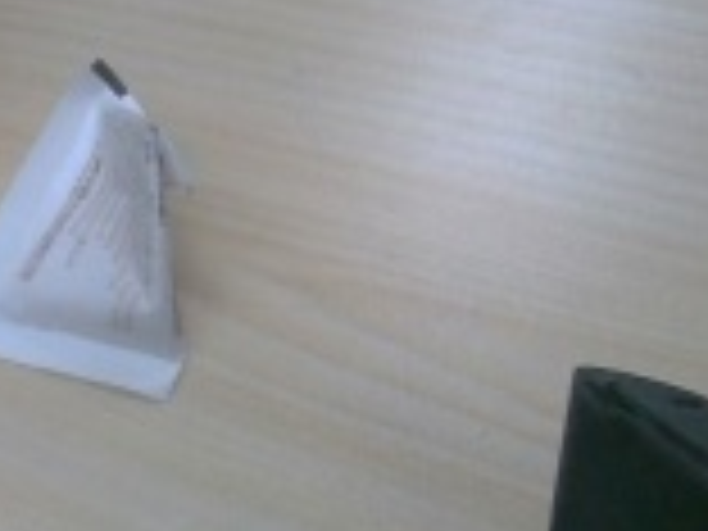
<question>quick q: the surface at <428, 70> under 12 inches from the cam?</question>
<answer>yes</answer>
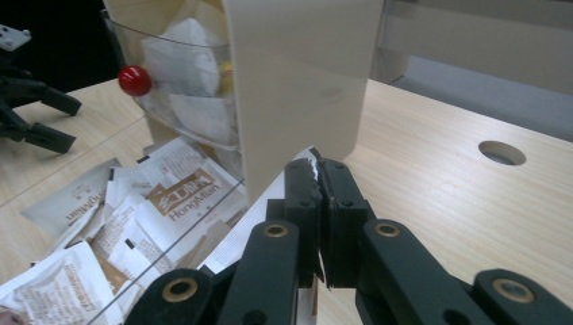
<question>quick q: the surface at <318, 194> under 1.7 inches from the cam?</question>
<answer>no</answer>
